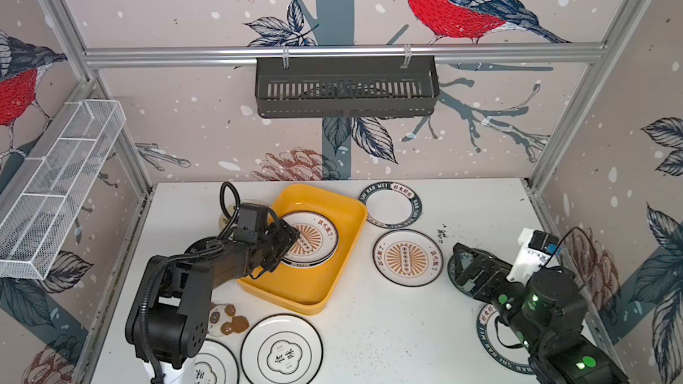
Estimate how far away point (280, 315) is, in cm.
93.9
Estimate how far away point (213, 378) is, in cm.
86.3
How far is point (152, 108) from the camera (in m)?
1.072
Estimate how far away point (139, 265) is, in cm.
105.9
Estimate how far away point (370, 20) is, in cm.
91.4
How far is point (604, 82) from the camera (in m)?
0.975
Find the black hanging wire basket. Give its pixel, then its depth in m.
(350, 87), 1.064 m
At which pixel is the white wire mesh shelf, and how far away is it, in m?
(41, 219), 0.745 m
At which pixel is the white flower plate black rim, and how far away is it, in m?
(281, 353), 0.893 m
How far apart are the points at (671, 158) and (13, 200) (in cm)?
118.9
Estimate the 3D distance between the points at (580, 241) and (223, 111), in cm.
99.2
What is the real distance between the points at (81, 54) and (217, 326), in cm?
68.1
